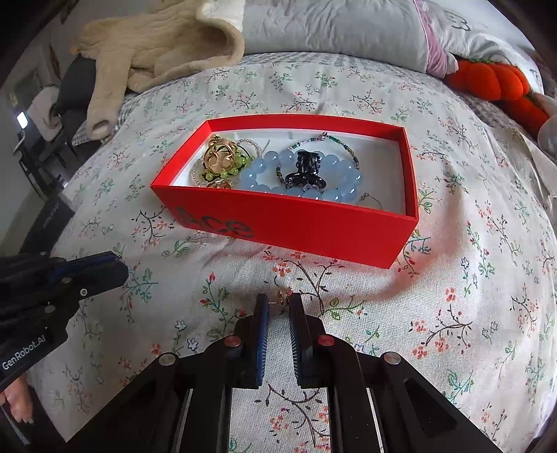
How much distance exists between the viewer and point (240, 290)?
14.1 centimetres

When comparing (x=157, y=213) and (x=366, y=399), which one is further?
(x=157, y=213)

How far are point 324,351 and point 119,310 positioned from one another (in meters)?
0.17

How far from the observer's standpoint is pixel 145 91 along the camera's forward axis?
0.48 meters

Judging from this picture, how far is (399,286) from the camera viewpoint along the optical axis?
12.1 cm

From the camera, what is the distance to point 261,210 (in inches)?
4.77

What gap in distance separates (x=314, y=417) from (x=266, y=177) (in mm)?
156

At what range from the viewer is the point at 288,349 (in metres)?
0.11

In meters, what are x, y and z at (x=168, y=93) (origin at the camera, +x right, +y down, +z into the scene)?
(-0.274, -0.374, 0.377)

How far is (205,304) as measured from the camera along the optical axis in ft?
0.46

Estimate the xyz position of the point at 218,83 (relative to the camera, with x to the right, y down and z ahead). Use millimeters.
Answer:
(-126, -333, 335)

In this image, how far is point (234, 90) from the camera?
1.078ft

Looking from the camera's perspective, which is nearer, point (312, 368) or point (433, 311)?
point (312, 368)

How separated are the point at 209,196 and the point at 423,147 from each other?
242 mm

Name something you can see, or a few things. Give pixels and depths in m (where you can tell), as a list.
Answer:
- shiny black clip (304, 171): 0.123 m
- small gold earring (281, 297): 0.132 m
- bed cover (452, 314): 0.108 m
- gold wire ball (219, 157)
- cardboard box (313, 227): 0.119 m
- plush pumpkin (494, 82)

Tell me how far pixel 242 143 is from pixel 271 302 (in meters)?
0.14

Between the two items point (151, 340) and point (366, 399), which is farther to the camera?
point (151, 340)

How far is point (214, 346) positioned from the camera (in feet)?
0.24
